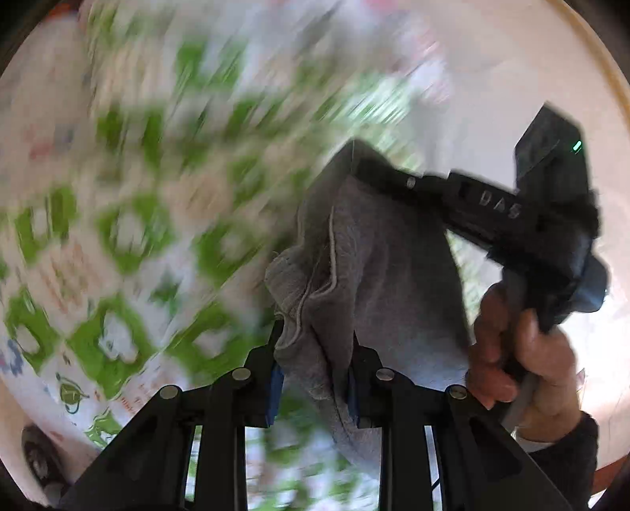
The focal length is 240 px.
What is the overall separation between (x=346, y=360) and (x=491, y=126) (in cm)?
51.1

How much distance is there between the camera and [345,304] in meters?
0.095

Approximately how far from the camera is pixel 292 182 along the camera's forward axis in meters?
0.196

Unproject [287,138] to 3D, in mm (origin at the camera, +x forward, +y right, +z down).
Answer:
(208, -25, -109)

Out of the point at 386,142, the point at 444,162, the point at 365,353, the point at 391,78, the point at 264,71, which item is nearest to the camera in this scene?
the point at 365,353

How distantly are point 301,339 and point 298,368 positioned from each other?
0.041 ft

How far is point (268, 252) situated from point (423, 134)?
410mm

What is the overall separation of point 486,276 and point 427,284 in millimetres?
447

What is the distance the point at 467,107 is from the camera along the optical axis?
350 mm

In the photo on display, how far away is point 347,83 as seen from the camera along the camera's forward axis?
20.4 cm

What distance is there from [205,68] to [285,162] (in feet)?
0.354

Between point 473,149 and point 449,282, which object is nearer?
point 449,282

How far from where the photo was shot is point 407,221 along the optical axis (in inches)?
6.10

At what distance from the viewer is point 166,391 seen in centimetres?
6.1

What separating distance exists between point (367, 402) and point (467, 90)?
20.53 inches

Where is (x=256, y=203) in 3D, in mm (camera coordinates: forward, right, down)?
(172, -42, -38)

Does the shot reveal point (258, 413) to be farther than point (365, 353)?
No

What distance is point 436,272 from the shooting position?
0.153 metres

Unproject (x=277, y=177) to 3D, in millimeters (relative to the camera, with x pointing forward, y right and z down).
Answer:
(189, -30, -63)

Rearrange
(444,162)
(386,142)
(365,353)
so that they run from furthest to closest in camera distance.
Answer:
1. (444,162)
2. (386,142)
3. (365,353)

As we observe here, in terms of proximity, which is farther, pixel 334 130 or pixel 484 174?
pixel 484 174

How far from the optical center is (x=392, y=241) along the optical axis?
0.494ft

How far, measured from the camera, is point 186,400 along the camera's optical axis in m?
0.062
